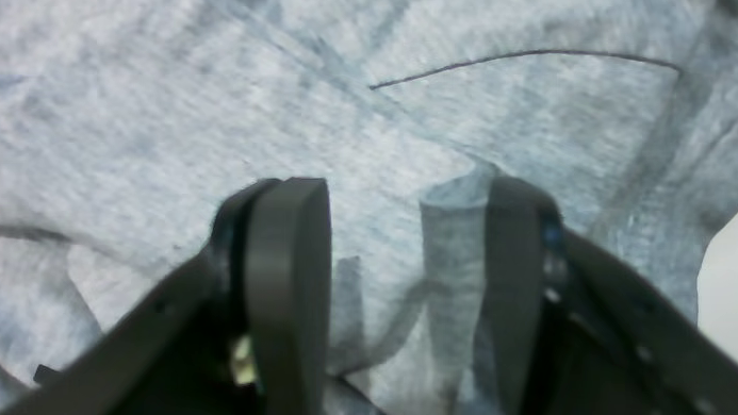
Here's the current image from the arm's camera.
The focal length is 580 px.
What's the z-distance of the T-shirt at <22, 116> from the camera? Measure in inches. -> 7.1 inches
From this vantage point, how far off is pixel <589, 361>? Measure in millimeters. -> 74 millimeters
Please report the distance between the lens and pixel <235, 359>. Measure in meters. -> 0.088 meters
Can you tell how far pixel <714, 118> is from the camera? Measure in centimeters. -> 16.1 centimeters
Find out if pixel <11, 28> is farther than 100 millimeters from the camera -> yes
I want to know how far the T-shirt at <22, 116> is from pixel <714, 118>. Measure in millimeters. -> 198 millimeters
